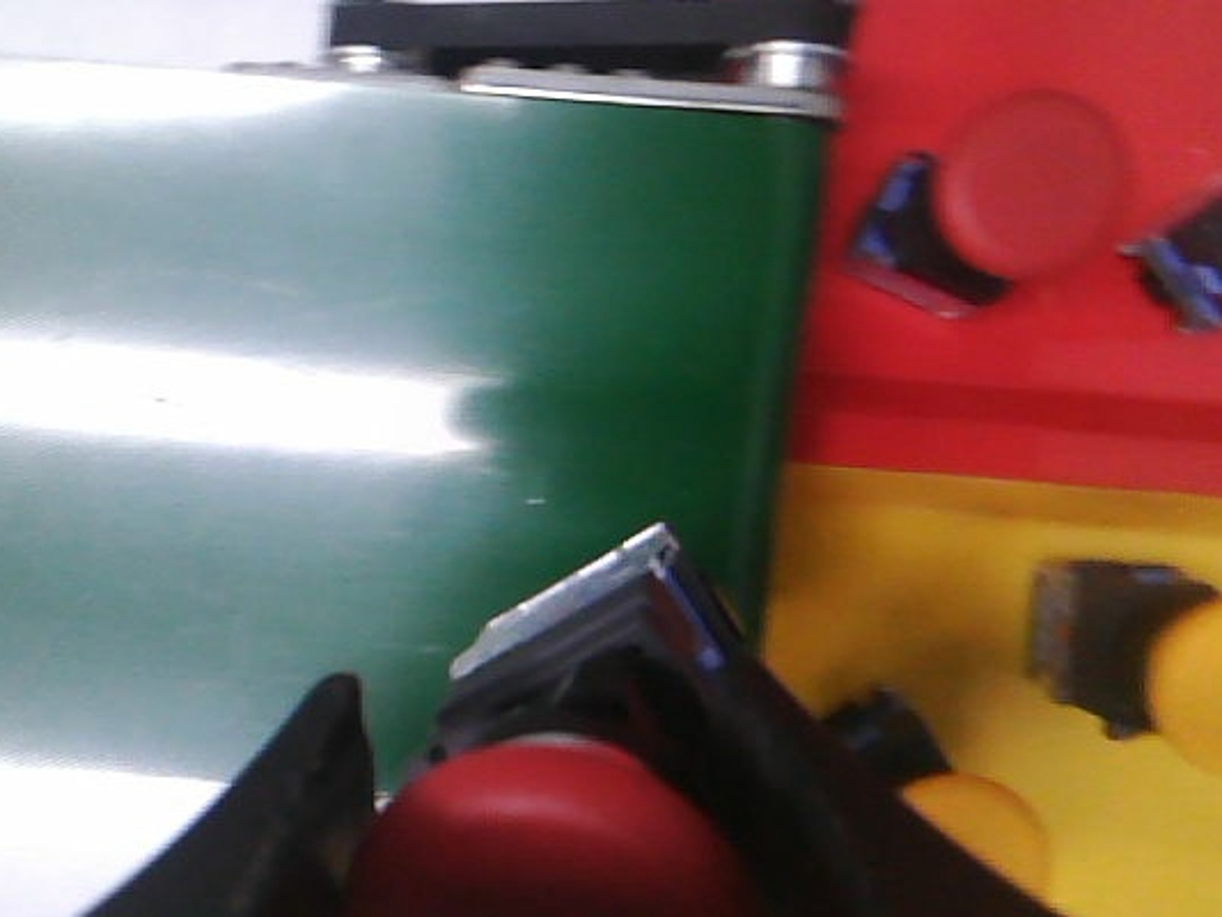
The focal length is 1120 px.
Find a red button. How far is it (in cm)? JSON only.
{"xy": [549, 890], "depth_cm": 8.4}
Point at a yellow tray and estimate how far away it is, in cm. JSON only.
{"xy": [952, 615], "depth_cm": 30.4}
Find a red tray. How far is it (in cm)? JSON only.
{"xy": [993, 383], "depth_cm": 30.1}
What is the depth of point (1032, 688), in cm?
30.4
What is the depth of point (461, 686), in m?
0.126
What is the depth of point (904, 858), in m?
0.078
